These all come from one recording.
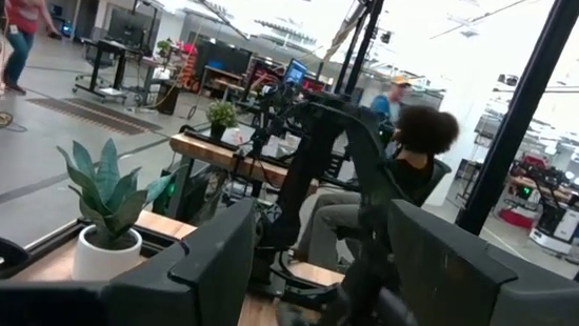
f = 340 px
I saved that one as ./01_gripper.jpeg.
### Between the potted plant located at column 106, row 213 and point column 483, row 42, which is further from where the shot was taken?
point column 483, row 42

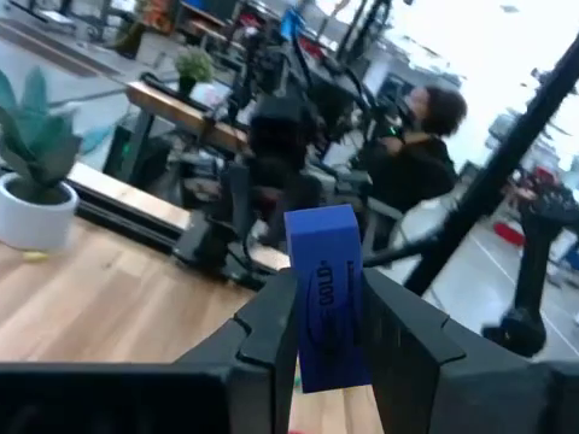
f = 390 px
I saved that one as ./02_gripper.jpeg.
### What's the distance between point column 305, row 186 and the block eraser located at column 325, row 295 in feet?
0.9

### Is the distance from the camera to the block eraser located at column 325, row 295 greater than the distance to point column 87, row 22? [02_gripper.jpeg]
No.

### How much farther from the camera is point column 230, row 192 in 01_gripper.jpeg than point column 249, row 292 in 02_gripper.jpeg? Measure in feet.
6.9

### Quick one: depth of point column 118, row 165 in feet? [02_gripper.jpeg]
6.5

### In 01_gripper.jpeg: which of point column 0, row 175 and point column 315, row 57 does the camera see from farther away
point column 315, row 57

